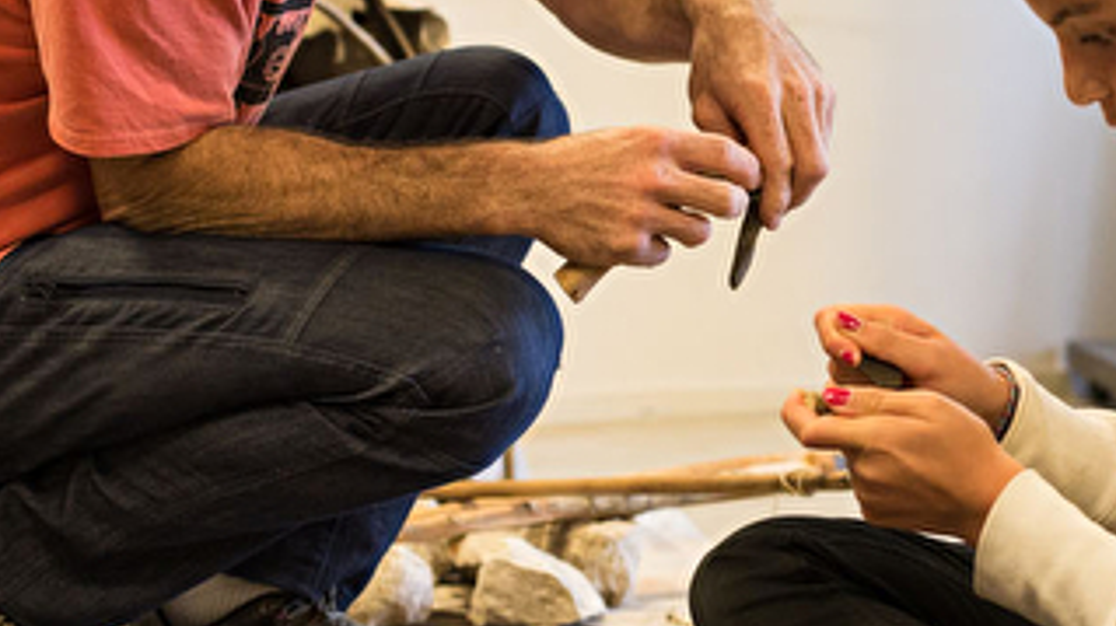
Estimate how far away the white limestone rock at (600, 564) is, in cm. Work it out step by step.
Edge pixels: (607, 520), (607, 607)
True size ≈ 10.6 cm
Apparent size = 607 - 520 = 87 px
Focal length ≈ 2020 px
Depth = focal length · true size / apparent size = 2020 · 10.6 / 87 = 246.1 cm
